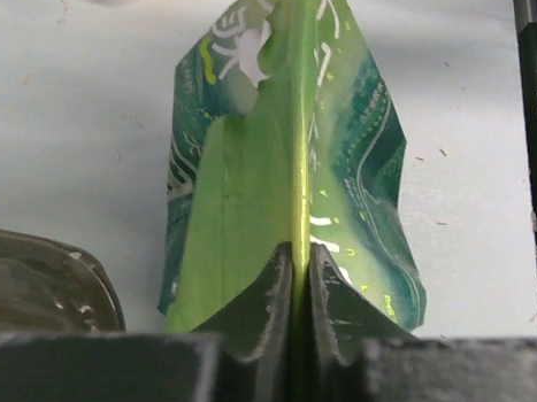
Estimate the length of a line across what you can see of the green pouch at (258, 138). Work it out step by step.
True size ≈ 13.5 cm
Edge pixels: (173, 139), (404, 138)
Size in pixels = sqrt((404 - 173)^2 + (139 - 138)^2) = 231 px
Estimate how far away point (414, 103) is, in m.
0.382
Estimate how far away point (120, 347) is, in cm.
3.5
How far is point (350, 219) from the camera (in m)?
0.190
